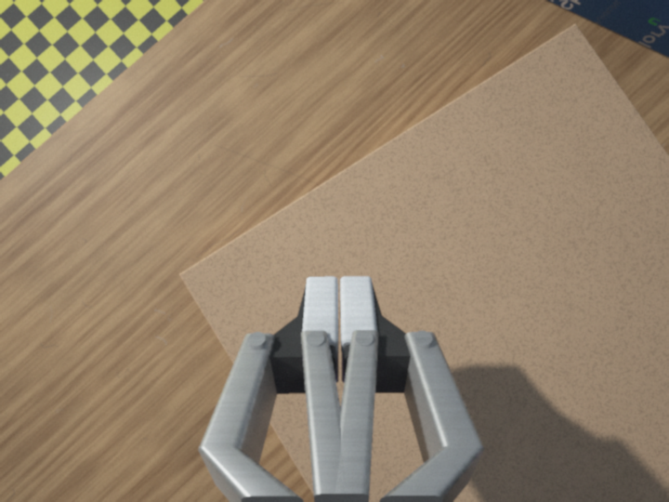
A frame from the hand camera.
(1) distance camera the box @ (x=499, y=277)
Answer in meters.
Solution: 0.170 m.
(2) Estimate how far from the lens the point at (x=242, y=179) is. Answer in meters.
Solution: 0.196 m.
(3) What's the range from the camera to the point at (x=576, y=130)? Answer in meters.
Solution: 0.173 m.
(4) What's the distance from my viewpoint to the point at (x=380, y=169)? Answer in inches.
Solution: 6.8 in.
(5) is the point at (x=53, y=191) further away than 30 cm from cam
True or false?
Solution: False.
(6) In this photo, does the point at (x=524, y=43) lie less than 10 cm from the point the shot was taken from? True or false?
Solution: False.
